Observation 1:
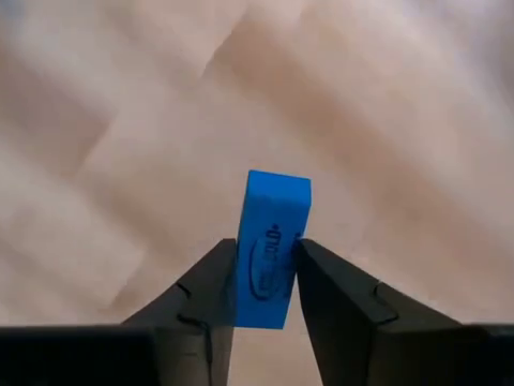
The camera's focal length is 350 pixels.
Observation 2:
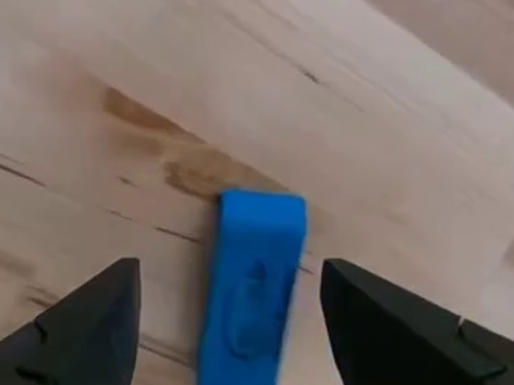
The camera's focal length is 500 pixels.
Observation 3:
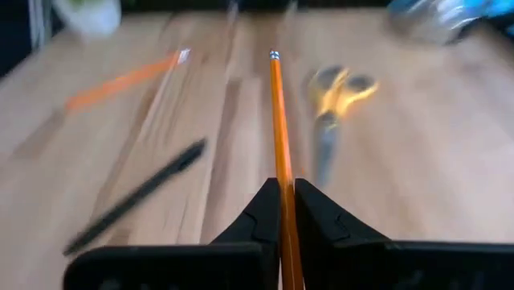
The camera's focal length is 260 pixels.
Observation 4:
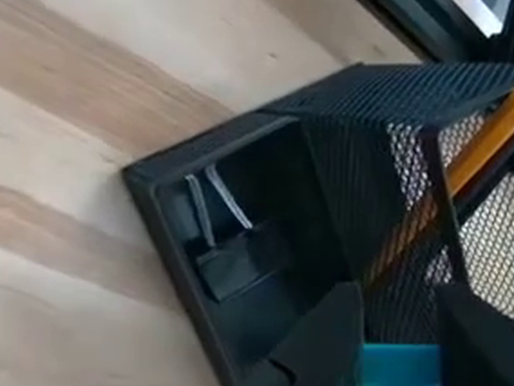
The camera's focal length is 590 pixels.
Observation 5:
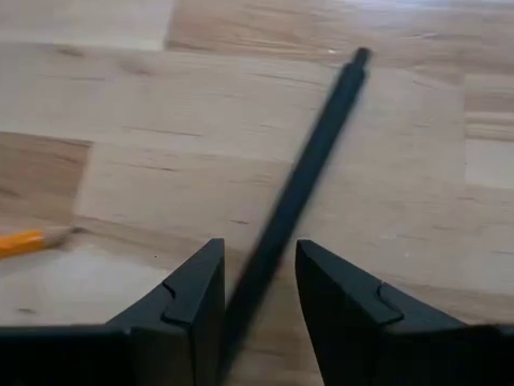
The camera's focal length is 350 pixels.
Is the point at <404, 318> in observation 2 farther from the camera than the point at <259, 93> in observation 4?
no
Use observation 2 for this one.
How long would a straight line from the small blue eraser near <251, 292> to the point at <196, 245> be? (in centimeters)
1.7 cm
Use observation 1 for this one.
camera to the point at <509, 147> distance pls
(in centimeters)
20.3 cm
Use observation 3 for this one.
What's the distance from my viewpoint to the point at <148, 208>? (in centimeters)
22.2 cm
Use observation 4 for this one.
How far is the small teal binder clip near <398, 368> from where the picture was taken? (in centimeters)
9.4 cm
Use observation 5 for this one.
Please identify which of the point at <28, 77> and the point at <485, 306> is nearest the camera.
the point at <485, 306>
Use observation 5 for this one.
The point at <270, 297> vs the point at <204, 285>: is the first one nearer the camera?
no
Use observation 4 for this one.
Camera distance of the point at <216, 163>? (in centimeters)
21.1 cm
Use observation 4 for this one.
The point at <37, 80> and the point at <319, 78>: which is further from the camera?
the point at <319, 78>
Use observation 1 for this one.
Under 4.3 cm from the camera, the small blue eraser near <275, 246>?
no
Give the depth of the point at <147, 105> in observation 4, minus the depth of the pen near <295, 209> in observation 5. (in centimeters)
8.3 cm
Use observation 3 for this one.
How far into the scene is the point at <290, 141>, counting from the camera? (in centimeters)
26.9 cm
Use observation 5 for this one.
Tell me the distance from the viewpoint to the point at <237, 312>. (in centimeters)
11.5 cm
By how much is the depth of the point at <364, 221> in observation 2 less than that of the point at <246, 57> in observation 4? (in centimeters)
9.4 cm
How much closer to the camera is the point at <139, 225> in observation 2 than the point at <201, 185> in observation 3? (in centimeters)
12.5 cm
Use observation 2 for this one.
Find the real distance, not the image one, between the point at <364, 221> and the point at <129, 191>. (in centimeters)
5.7 cm
